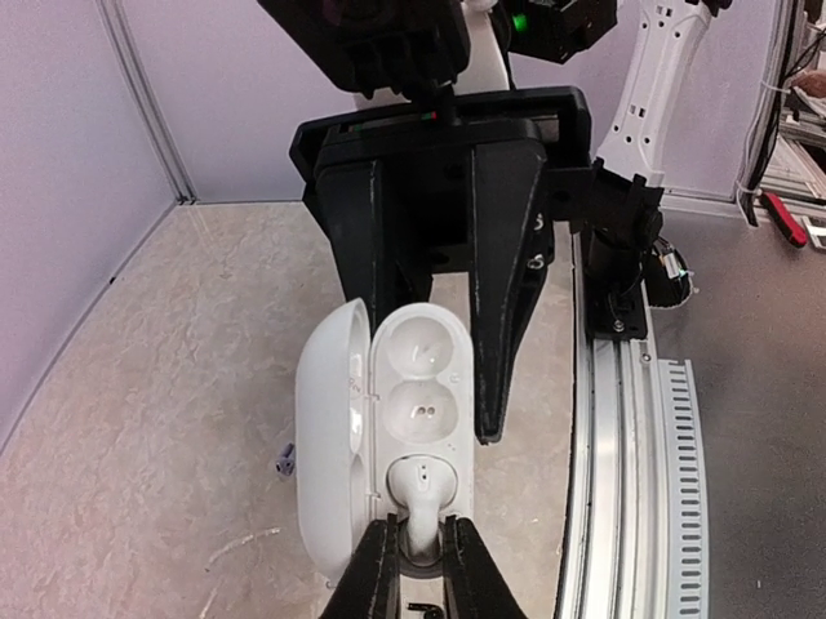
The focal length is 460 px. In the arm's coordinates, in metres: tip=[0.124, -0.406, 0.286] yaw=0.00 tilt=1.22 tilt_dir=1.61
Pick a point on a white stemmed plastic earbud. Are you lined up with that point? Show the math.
White stemmed plastic earbud: pixel (422, 482)
Where the gripper would land, going straight down: (420, 535)
Error right in the image ≈ 0.002 m
Error up in the image ≈ 0.009 m
Image right, in the arm's axes = (cos(yaw), sin(yaw)) = (cos(0.00), sin(0.00)) = (1.000, 0.000)
Image up, in the arm's axes = (-sin(yaw), cos(yaw)) = (0.000, 1.000)
Move = error right × image right + error up × image up = 0.002 × (1.000, 0.000) + 0.009 × (0.000, 1.000) = (0.002, 0.009) m
New position = tip + move = (0.124, -0.406) + (0.002, 0.009) = (0.126, -0.397) m
Distance to move = √(0.002² + 0.009²) = 0.009 m
Lined up (within 0.02 m)? 0.009 < 0.02, so yes
